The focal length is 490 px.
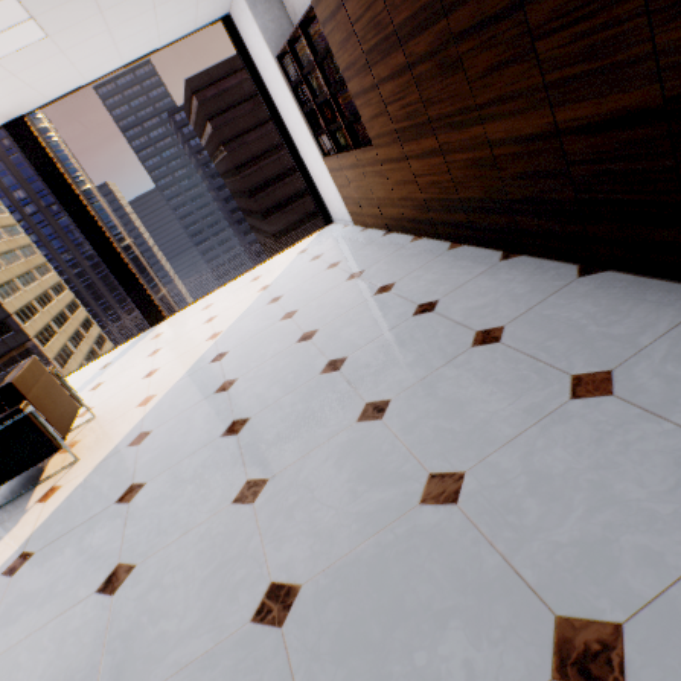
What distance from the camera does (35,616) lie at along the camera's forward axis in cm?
246

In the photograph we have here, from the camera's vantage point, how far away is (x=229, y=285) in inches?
281

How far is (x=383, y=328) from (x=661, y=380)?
6.04 feet

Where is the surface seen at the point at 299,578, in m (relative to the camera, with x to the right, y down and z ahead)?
(-0.15, 0.90, 1.85)

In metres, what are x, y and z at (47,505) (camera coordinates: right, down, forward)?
(-2.08, 1.17, 3.53)

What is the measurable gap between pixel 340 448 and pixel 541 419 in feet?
3.18

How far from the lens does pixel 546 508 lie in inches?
62.9

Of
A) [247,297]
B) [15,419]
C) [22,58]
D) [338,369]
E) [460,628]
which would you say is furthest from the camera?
[247,297]

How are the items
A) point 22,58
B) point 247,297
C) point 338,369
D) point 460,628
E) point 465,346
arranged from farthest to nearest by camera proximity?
1. point 247,297
2. point 22,58
3. point 338,369
4. point 465,346
5. point 460,628

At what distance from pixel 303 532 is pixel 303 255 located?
4.91 metres

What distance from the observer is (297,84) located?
5823 millimetres

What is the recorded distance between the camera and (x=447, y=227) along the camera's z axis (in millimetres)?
4115

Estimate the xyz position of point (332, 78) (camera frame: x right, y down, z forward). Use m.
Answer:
(-0.07, -2.55, 4.74)

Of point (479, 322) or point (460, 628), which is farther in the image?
point (479, 322)

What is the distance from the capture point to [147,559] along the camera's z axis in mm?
2412

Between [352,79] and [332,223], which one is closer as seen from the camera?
[352,79]

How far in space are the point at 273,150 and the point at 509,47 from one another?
205ft

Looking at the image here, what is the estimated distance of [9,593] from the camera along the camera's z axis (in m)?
2.76

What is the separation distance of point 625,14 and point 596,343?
1.30m

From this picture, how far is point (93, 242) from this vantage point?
6.63 metres

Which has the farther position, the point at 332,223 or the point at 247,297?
the point at 332,223

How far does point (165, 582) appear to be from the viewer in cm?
220

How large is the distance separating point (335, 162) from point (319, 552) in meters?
4.89
